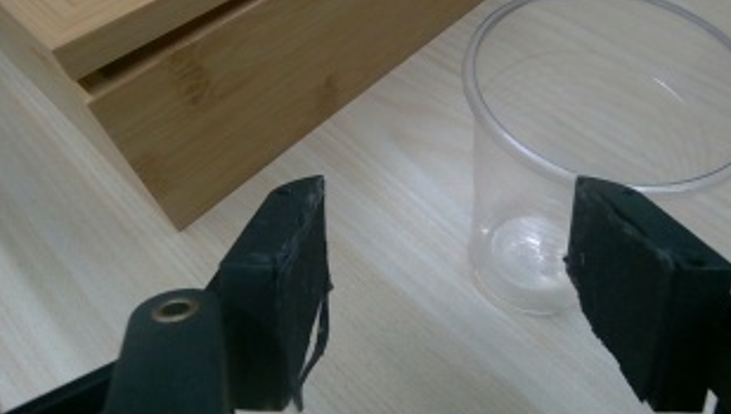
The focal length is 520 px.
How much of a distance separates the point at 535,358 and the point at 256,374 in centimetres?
12.8

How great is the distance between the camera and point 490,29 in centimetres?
12.9

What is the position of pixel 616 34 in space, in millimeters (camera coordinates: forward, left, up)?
(138, -71, 49)

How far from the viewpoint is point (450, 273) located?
195 millimetres

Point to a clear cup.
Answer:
[613, 133]

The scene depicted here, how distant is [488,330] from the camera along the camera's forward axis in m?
0.182

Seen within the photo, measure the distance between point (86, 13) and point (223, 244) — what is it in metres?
0.097

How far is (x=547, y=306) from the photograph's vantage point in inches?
7.02

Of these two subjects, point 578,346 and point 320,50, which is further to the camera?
point 320,50

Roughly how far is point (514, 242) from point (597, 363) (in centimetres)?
5.9

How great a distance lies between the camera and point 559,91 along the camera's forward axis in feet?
0.503

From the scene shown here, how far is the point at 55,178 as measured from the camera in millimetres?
232

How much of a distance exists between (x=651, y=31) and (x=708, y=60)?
17mm

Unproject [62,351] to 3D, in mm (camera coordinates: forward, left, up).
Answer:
(189, 105, -50)

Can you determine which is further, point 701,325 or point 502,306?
point 502,306

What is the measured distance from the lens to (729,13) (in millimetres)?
267

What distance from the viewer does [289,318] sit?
75 mm
